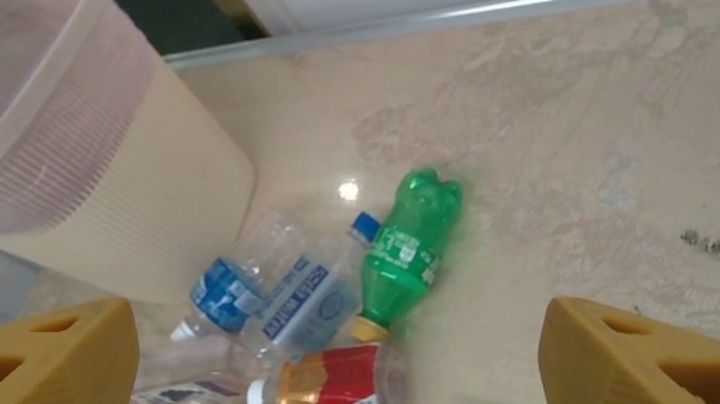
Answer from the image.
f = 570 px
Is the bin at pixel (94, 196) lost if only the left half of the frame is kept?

no

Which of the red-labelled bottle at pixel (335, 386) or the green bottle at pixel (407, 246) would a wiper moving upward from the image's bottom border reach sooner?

the red-labelled bottle

